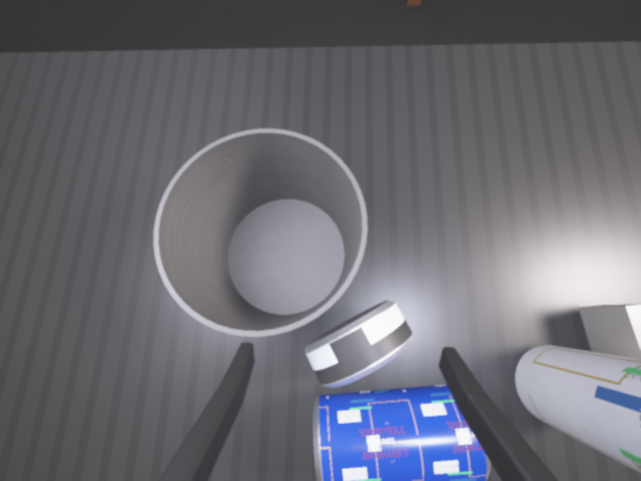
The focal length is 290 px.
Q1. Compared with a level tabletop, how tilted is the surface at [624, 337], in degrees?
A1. 90

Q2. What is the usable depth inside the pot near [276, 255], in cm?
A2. 10.8

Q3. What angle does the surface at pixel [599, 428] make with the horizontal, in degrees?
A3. 90

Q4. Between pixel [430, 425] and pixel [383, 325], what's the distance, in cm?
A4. 7.8

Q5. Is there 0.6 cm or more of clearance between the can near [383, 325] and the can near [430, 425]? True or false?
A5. true

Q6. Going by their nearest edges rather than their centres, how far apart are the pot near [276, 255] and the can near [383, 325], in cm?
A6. 1.7

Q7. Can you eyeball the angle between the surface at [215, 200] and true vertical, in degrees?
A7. 5

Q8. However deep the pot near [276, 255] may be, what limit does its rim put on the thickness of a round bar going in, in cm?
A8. 13.8

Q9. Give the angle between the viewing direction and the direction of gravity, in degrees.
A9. 14

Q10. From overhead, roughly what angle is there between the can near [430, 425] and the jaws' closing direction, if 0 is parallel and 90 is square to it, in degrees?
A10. 6

